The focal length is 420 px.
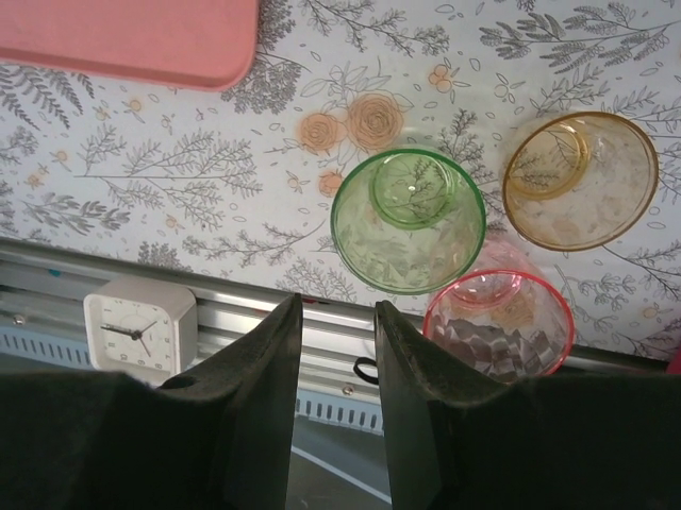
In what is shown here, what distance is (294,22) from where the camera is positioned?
0.913 feet

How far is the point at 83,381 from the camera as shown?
0.112 ft

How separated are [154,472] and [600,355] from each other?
37.6cm

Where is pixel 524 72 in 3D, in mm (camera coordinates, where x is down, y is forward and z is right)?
(-116, 265, 116)

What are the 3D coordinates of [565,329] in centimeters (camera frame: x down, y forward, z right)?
(4.4, 23.8, 12.8)

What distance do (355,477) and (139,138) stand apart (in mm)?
389

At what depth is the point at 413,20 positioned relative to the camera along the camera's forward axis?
265 mm

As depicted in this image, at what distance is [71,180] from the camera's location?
0.359 m

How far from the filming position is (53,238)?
388 mm

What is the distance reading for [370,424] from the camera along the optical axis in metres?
0.403

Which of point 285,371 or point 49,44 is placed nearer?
point 285,371

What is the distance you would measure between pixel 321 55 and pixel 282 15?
3.6cm

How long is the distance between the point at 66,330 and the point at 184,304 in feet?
0.552

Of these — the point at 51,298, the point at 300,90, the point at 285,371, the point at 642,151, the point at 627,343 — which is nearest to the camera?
the point at 285,371

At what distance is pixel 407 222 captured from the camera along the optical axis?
1.036 feet

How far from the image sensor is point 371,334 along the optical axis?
37.0 centimetres

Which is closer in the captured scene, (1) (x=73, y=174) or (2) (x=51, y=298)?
(1) (x=73, y=174)

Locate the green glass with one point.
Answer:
(410, 218)
